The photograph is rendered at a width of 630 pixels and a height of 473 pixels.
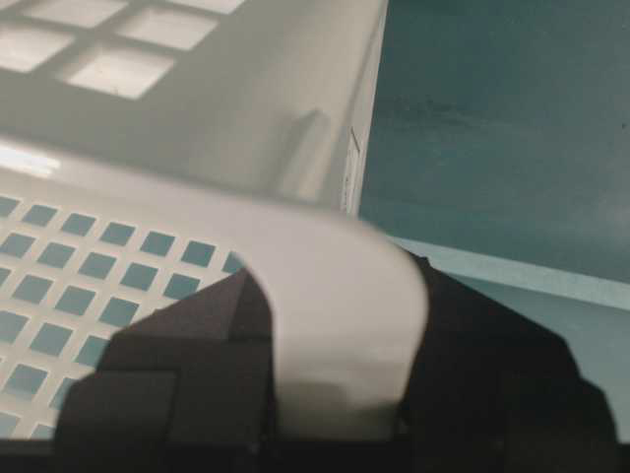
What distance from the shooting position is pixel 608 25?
19.4cm

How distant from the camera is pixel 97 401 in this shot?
0.287 feet

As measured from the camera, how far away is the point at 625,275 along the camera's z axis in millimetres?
250

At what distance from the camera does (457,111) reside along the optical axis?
0.224 m

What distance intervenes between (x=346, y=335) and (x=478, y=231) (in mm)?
181

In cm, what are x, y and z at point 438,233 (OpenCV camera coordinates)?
(5.3, -0.5, 26.4)

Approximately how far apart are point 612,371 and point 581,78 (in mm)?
143

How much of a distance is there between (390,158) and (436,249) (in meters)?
0.048

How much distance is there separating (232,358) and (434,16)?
0.501 ft

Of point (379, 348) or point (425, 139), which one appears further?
point (425, 139)

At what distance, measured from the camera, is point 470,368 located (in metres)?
0.095

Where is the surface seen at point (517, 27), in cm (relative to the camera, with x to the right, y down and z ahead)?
(6.5, -6.9, 20.1)

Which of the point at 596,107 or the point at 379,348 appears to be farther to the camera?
the point at 596,107

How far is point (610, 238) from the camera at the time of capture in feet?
0.789

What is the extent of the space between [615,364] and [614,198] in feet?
0.292

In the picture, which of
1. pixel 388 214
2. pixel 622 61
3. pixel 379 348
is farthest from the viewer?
pixel 388 214

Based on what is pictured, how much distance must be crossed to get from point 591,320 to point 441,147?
103mm

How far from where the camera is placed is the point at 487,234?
257 millimetres

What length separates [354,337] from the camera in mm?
89

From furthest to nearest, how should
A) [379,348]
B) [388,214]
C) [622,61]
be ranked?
[388,214], [622,61], [379,348]

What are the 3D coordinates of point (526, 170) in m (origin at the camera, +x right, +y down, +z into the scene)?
(0.079, -0.027, 0.232)

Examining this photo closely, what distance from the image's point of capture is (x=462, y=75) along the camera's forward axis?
0.216 meters

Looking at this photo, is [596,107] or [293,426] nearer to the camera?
[293,426]
